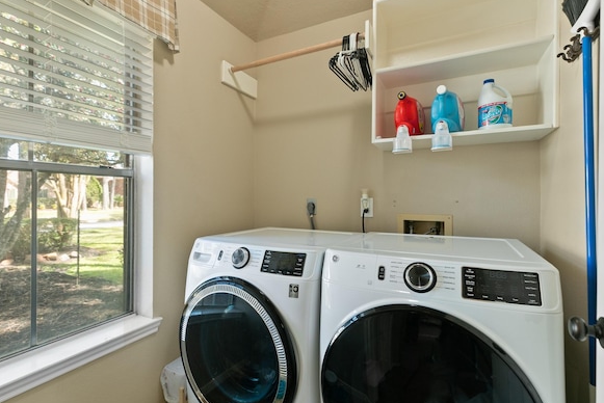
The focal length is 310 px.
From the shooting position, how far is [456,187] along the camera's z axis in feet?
5.42

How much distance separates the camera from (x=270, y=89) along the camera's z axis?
7.06 ft

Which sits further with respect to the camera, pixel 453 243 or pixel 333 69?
pixel 333 69

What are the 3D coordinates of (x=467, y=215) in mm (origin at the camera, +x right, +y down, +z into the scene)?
(858, 72, 1632)

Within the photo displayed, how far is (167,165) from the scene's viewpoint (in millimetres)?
1548

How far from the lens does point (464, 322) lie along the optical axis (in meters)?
0.87

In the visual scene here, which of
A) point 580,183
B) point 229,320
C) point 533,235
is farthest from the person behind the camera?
point 533,235

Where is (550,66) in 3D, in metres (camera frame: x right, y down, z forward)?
(0.99, -0.54, 1.26)

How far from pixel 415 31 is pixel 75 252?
2.01 meters

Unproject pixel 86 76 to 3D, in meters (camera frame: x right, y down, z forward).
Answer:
(-0.87, -0.51, 1.21)

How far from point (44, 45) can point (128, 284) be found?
1.07m

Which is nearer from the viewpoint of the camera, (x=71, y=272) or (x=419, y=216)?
(x=71, y=272)

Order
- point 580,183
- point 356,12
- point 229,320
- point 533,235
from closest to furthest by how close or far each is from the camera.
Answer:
1. point 580,183
2. point 229,320
3. point 533,235
4. point 356,12

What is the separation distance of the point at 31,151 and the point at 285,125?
1373 millimetres

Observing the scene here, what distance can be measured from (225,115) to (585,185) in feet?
5.65

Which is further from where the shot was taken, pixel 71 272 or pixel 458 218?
pixel 458 218

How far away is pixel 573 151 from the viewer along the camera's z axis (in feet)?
3.56

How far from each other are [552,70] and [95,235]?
2039mm

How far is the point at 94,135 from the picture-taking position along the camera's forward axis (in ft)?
4.05

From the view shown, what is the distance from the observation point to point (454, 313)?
2.88 ft

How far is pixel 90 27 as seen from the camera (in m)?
1.23

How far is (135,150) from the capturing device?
1.38 m

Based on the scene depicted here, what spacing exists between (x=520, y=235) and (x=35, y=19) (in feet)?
7.31
